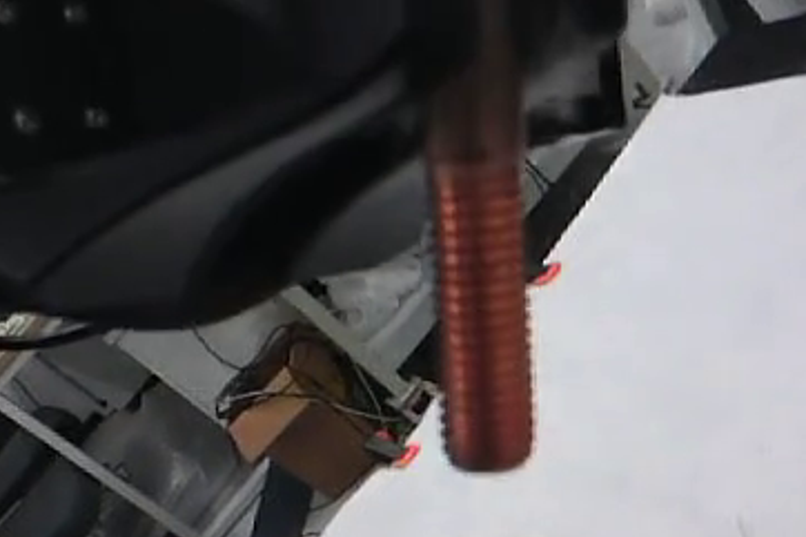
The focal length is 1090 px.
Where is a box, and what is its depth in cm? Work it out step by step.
Location: (295, 426)
Endpoints: (259, 387), (368, 453)
Size in the image = √((368 - 259)² + (453 - 387)²) = 127 px
Real size ≈ 27.7 cm
Depth = focal length × real size / size in the image = 1090 × 27.7 / 127 = 237.7 cm
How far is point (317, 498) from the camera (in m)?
2.53
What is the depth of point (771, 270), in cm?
56.9
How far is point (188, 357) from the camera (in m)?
2.50
